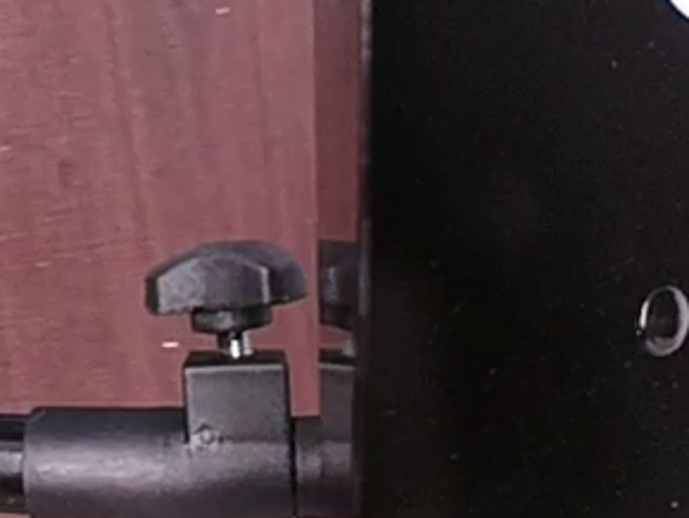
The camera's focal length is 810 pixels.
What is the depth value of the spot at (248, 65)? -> approximately 0.470 m
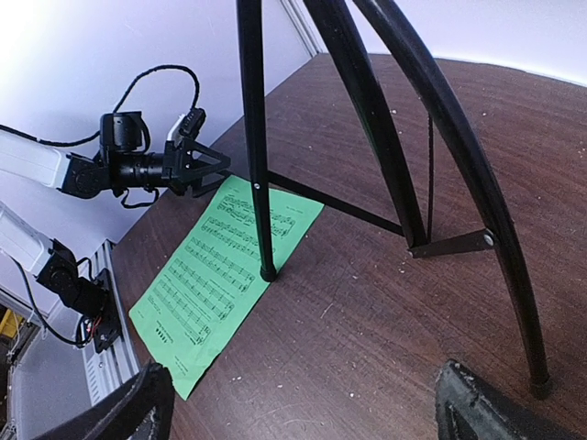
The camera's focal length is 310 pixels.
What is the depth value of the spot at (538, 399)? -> approximately 0.157 m
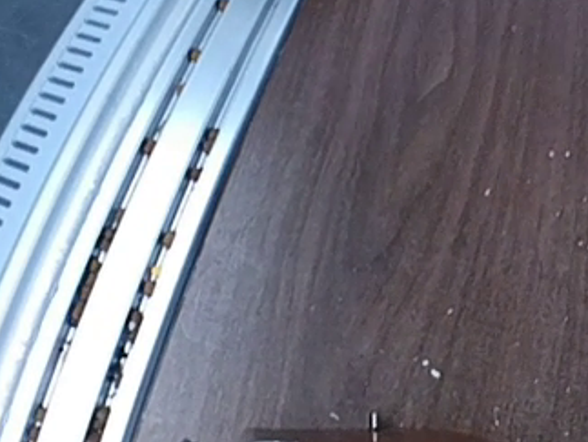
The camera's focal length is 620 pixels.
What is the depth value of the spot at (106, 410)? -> approximately 0.275 m
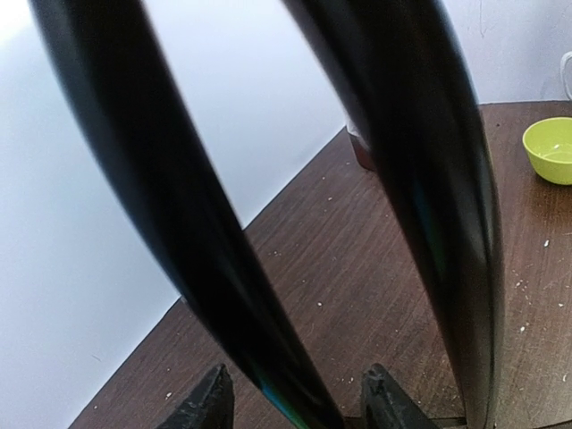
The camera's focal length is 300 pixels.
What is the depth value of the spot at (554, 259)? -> approximately 0.222 m
